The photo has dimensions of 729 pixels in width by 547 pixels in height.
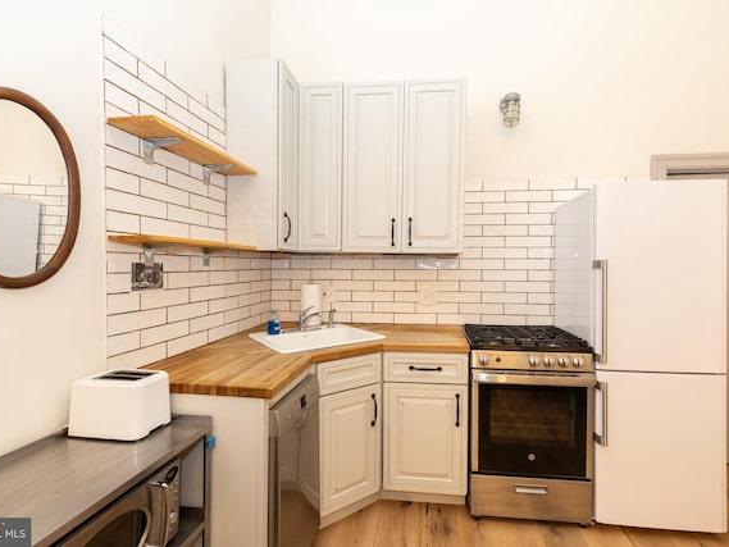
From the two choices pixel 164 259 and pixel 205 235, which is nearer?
pixel 164 259

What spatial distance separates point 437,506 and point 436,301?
1.27 metres

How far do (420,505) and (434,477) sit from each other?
220 mm

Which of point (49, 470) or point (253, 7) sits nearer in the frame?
point (49, 470)

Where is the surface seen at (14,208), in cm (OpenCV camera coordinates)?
(-98, -18, 118)

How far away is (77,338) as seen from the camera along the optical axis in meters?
1.43

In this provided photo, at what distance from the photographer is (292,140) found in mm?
2566

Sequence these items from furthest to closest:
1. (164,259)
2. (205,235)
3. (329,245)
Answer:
(329,245) → (205,235) → (164,259)

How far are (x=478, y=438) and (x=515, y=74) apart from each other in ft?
7.81

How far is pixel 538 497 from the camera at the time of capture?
2.32 metres

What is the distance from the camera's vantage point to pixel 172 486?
128 centimetres

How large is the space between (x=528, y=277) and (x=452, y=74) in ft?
4.94

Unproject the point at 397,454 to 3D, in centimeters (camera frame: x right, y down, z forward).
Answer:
(19, 102, 243)

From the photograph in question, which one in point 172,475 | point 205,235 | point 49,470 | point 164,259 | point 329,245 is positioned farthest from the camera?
point 329,245

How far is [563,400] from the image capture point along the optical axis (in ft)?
7.53

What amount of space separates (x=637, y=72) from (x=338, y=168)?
2107 millimetres

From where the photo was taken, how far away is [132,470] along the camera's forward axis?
3.66 ft

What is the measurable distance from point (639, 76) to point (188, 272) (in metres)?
3.11

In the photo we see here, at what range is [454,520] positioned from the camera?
2347 mm

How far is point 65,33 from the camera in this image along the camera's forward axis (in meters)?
1.37

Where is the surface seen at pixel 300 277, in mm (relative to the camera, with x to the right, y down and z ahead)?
(-471, 28, 3122)

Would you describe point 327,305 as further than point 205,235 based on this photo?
Yes

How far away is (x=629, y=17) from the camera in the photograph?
2.91m
